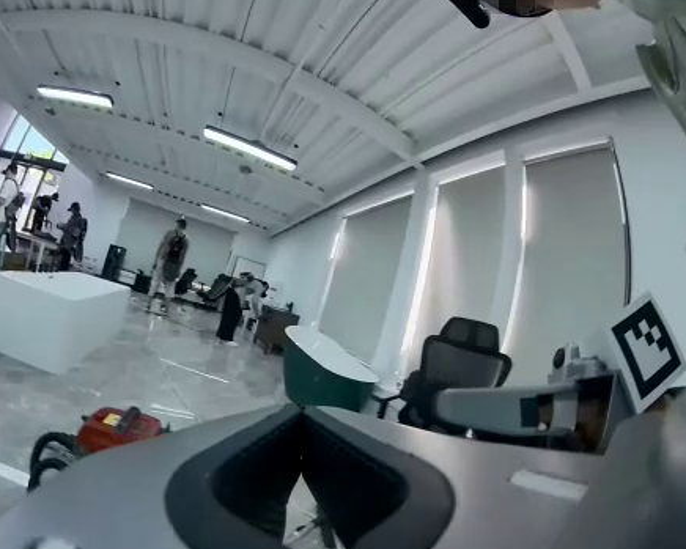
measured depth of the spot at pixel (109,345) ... 1593 mm.
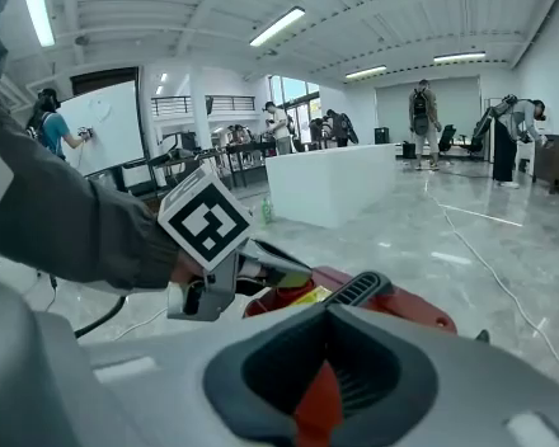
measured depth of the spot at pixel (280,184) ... 1683 mm.
